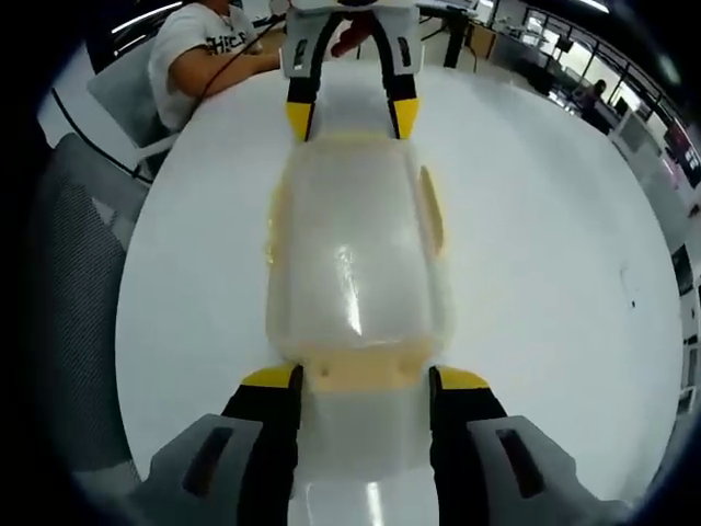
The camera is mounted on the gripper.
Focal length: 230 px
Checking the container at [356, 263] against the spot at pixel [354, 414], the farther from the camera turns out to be the container at [356, 263].
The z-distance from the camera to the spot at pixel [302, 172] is 18 cm.
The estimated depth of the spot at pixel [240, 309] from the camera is 14 cm.
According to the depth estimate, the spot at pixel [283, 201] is 17 cm from the camera.
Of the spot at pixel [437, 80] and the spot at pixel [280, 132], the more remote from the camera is the spot at pixel [437, 80].
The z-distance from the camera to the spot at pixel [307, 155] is 19 cm.
